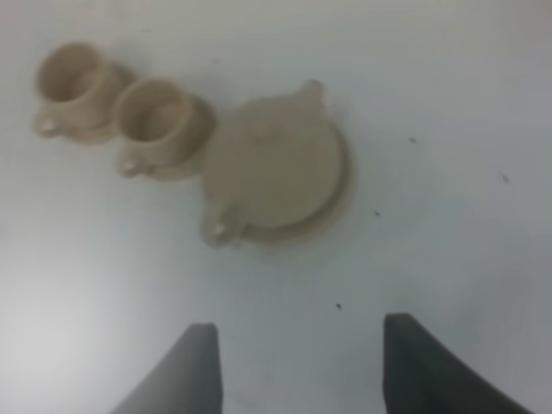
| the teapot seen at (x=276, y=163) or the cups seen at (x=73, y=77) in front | the teapot |
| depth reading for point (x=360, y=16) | 43.3 centimetres |
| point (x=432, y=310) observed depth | 33.8 centimetres |
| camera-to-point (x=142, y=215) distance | 38.5 centimetres |
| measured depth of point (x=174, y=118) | 39.7 centimetres |
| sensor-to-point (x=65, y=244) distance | 38.5 centimetres |
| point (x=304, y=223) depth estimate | 35.7 centimetres |
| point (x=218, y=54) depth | 42.7 centimetres |
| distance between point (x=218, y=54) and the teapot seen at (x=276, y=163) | 15.1 centimetres |
